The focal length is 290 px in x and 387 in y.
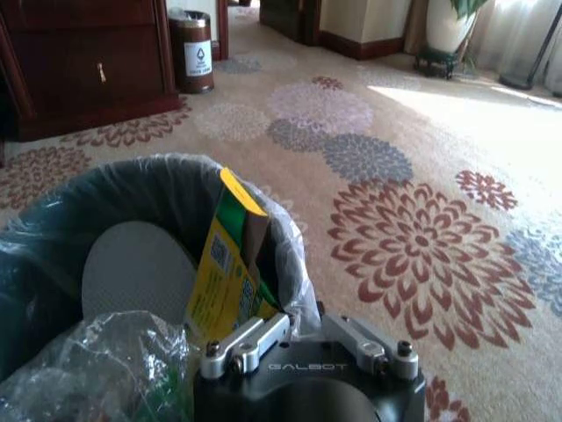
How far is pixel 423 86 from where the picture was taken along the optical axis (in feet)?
6.281

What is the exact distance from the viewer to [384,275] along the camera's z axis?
2.465ft

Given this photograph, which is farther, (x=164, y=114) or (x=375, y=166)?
(x=164, y=114)

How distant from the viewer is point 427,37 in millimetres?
2091

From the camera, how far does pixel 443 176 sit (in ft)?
3.706

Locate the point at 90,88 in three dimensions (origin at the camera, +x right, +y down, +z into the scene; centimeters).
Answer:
(-76.8, -37.8, 112.7)

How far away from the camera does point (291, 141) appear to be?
4.007 ft

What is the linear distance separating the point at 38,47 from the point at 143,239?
3.785 feet

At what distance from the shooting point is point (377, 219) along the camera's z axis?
0.910 metres

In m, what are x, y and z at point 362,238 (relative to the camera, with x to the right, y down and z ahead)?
(0.232, 0.051, 0.844)

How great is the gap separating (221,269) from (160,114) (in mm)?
1263

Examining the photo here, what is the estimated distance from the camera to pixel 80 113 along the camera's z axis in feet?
3.714

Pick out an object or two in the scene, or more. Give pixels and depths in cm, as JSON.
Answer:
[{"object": "yellow-green carton", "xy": [230, 264], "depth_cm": 19.9}]

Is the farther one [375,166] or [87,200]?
[375,166]

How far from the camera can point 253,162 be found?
1084mm

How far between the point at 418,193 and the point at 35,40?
1400 mm

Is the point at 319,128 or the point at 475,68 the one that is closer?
the point at 319,128

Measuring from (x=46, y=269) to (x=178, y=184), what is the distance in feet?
0.355
